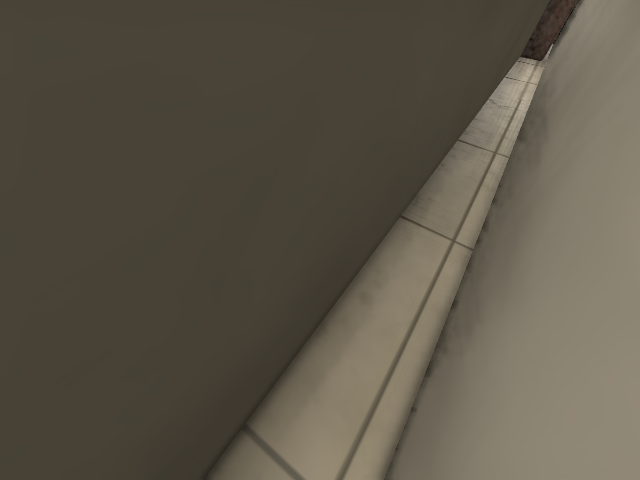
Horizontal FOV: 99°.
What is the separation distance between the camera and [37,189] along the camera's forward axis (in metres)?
0.080

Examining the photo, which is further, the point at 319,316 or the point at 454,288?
the point at 454,288

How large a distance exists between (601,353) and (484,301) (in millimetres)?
249

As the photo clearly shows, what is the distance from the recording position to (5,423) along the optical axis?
10.5cm

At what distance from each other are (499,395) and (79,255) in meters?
0.276

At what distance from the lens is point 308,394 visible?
0.440m

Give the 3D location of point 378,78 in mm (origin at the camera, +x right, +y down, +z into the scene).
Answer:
(50, -139, 235)

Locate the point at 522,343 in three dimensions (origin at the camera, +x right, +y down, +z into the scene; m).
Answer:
(0.163, 0.083, 0.218)

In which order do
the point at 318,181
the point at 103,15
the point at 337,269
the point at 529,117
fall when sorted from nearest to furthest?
the point at 103,15
the point at 318,181
the point at 337,269
the point at 529,117

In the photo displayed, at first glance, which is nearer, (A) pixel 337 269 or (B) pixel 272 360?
(B) pixel 272 360

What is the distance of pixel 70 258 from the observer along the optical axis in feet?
0.316

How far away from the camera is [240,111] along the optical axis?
0.128 meters

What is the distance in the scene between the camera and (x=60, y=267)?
0.095m

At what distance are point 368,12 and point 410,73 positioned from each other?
139 millimetres

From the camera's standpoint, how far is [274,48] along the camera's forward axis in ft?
0.419

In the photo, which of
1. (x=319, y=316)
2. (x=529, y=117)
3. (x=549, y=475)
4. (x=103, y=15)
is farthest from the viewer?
(x=529, y=117)

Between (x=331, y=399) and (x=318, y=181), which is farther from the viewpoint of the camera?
(x=331, y=399)

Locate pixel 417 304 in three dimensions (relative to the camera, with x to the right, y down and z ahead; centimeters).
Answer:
(20.5, 13.5, 57.1)

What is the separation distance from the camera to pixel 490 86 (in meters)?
1.225

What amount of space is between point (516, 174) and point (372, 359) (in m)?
0.580

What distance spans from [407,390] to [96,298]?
477mm

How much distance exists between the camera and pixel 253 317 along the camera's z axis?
0.251 metres

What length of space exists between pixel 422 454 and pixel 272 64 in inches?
14.89
